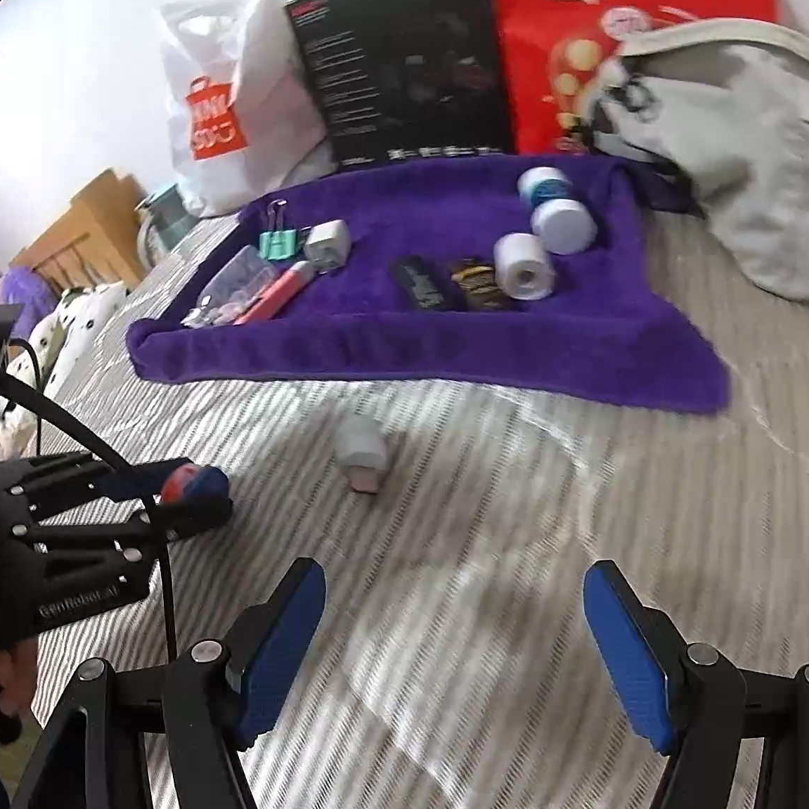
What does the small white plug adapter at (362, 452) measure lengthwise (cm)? Approx. 3.5 centimeters.
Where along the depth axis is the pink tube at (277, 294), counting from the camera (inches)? Approx. 10.7 inches.
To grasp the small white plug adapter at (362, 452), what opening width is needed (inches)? Approx. 0.9 inches.
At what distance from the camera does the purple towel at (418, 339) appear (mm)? Approx. 203 millimeters.
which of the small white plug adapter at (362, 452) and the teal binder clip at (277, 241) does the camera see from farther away The teal binder clip.
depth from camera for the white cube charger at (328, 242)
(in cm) Approx. 27.5 centimeters.
